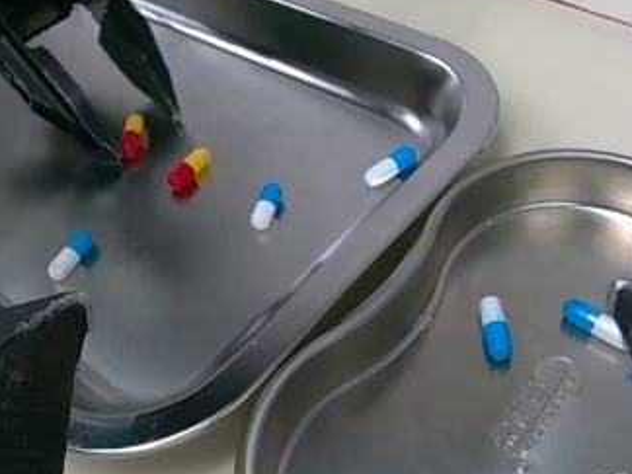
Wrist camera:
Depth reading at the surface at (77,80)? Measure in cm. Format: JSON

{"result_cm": 35.6}

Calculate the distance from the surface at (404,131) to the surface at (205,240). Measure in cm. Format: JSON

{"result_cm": 9.1}

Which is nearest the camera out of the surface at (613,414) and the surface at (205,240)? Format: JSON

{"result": "surface at (613,414)"}

